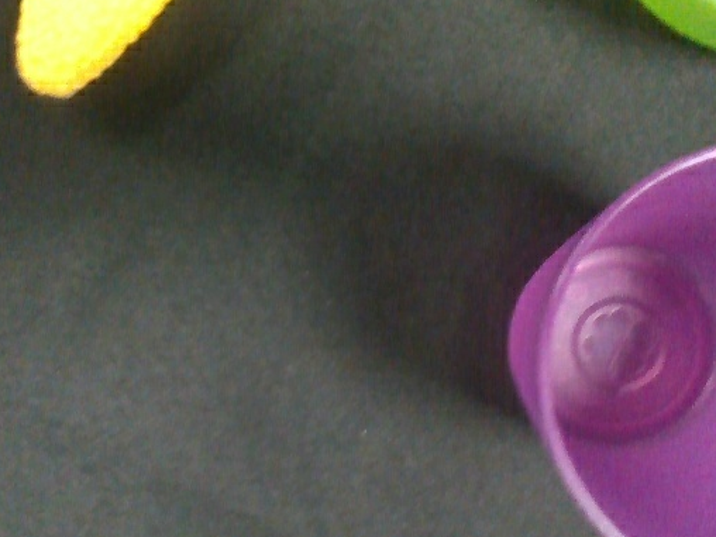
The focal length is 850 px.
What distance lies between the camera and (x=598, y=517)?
0.464 feet

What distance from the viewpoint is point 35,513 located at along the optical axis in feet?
0.74

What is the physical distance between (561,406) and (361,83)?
0.329ft

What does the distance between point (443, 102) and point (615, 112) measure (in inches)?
1.78

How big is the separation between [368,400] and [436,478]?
0.03 metres

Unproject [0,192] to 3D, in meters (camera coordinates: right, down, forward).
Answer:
(-0.096, -0.020, 0.230)

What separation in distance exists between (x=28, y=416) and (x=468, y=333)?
0.12 metres

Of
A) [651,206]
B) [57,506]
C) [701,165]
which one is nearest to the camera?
[701,165]

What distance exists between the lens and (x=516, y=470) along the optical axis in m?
0.23

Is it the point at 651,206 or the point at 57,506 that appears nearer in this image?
the point at 651,206

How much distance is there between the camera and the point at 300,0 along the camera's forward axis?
0.761 ft

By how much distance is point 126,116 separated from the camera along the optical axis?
0.23 meters

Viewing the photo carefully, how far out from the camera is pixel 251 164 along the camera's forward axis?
231 millimetres

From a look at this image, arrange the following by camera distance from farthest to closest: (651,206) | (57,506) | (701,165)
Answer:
(57,506) > (651,206) > (701,165)

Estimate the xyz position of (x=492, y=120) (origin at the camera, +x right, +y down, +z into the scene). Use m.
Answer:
(0.036, -0.039, 0.231)

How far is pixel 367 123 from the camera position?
231 millimetres

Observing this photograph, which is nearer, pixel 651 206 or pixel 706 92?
pixel 651 206

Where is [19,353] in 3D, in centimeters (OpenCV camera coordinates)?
(-9.1, 2.3, 22.9)

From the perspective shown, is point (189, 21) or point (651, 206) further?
point (189, 21)

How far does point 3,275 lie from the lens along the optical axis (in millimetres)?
230

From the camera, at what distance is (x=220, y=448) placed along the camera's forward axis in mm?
228

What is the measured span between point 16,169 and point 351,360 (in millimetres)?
104

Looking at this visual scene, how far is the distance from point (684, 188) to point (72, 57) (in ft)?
0.47
